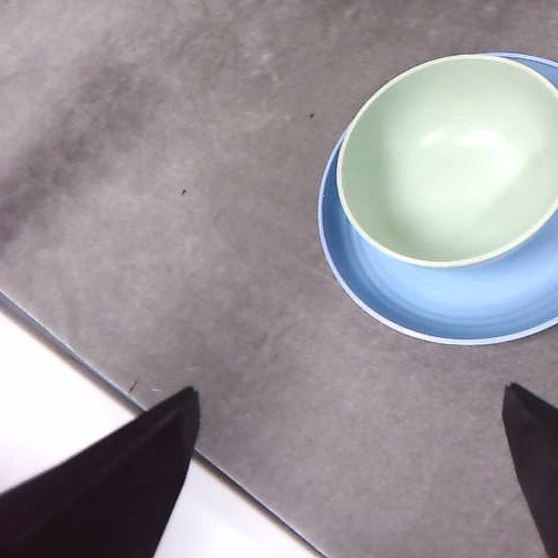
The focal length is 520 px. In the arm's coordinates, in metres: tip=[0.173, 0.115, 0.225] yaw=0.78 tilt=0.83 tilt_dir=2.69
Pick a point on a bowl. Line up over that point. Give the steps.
Bowl: pixel (456, 165)
Spot straight below the gripper: (473, 461)
Gap right in the picture: about 0.007 m (as if seen from straight overhead; perspective puts the point's pixel left of the landing spot)
Gap up in the picture: about 0.192 m
Picture right, in the arm's axes = (cos(yaw), sin(yaw)) = (cos(0.78), sin(0.78)) = (0.711, 0.703)
Picture up, in the arm's axes = (-sin(yaw), cos(yaw)) = (-0.703, 0.711)
Move = gap right * picture right + gap up * picture up = 0.007 * (0.711, 0.703) + 0.192 * (-0.703, 0.711) = (-0.130, 0.141) m
Target = tip + move = (0.173, 0.115) + (-0.130, 0.141) = (0.043, 0.256) m
Length of the move = sqrt((-0.130)^2 + 0.141^2) = 0.192 m
Lined up before the move (within 0.02 m)? 0.192 >= 0.02, so no
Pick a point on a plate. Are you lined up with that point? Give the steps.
Plate: pixel (516, 295)
Spot straight below the gripper: (473, 461)
Gap right in the picture: about 0.035 m
Gap up in the picture: about 0.094 m
Picture right, in the arm's axes = (cos(yaw), sin(yaw)) = (cos(0.78), sin(0.78)) = (0.711, 0.703)
Picture up, in the arm's axes = (-sin(yaw), cos(yaw)) = (-0.703, 0.711)
Move = gap right * picture right + gap up * picture up = 0.035 * (0.711, 0.703) + 0.094 * (-0.703, 0.711) = (-0.041, 0.091) m
Target = tip + move = (0.173, 0.115) + (-0.041, 0.091) = (0.132, 0.206) m
Length of the move = sqrt((-0.041)^2 + 0.091^2) = 0.100 m
Lined up (within 0.02 m)? 0.100 >= 0.02, so no
